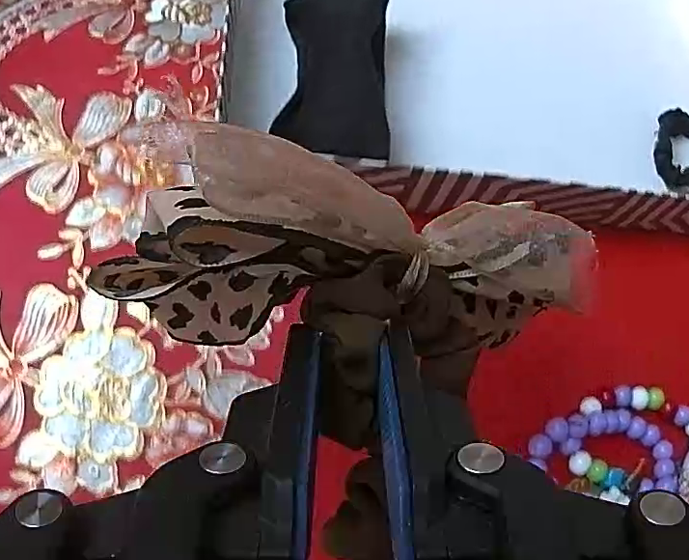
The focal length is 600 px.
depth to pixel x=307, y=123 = 24.1 cm
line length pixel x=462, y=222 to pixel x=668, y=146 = 20.9 cm
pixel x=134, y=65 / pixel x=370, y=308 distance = 21.3 cm
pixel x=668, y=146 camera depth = 28.9 cm
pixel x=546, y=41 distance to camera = 32.4 cm
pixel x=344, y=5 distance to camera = 25.9 cm
